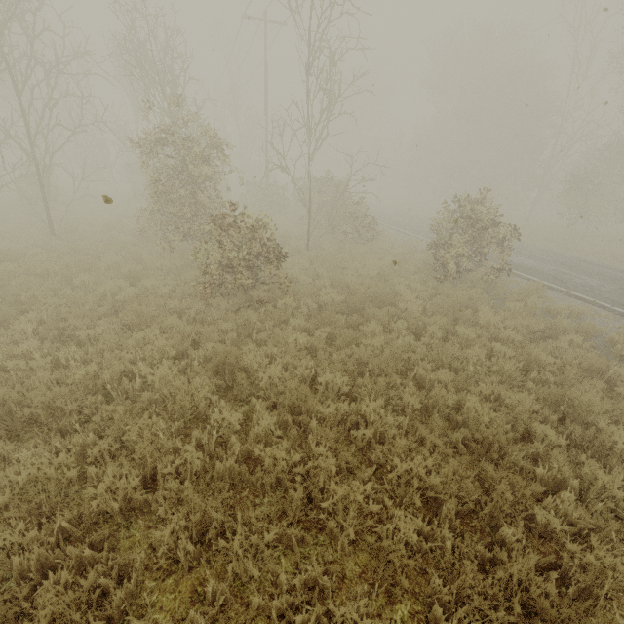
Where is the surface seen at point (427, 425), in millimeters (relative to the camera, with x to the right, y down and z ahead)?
(1846, 1815, 4984)

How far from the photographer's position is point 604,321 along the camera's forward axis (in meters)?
9.68

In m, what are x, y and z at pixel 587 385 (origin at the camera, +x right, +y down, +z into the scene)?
(5.44, 1.45, 6.16)

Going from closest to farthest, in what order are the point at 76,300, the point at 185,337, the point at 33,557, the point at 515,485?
the point at 33,557 → the point at 515,485 → the point at 185,337 → the point at 76,300

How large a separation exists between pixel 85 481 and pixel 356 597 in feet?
11.7

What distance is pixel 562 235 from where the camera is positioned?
23078mm

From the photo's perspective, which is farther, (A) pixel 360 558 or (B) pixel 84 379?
(B) pixel 84 379

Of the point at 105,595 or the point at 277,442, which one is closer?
the point at 105,595

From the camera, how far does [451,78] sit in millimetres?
33219

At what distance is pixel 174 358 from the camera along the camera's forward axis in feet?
21.7

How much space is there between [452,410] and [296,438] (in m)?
2.72

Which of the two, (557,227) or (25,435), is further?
(557,227)

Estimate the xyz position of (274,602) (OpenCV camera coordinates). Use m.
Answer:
(-0.35, 2.68, 2.88)

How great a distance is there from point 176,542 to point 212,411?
2198mm

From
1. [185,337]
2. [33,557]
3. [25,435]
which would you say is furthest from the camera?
[185,337]

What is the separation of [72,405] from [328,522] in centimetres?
397

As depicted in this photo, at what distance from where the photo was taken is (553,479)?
171 inches

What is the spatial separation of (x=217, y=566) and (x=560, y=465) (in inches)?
177

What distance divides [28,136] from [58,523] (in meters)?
14.7

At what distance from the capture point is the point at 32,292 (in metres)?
7.66

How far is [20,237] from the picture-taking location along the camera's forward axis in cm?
1293

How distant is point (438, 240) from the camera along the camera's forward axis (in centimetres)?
1171

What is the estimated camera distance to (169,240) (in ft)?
35.3
